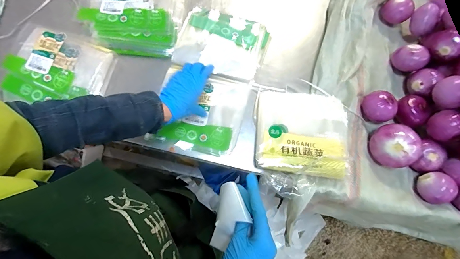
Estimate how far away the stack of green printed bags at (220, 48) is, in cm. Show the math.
Edge pixels: (180, 31), (263, 56)
True size ≈ 23.3 cm
Size in pixels = √((263 - 180)² + (56 - 31)²) = 87 px
Focal length ≈ 250 px
Depth = focal length · true size / size in pixels = 250 · 23.3 / 87 = 67.0 cm
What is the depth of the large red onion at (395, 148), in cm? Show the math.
Edge pixels: (368, 145), (421, 145)
True size ≈ 12.4 cm
Size in pixels = 421 - 368 = 53 px
Depth = focal length · true size / size in pixels = 250 · 12.4 / 53 = 58.5 cm
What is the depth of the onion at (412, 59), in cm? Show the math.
Edge pixels: (389, 58), (430, 58)
True size ≈ 11.0 cm
Size in pixels = 430 - 389 = 41 px
Depth = focal length · true size / size in pixels = 250 · 11.0 / 41 = 67.1 cm
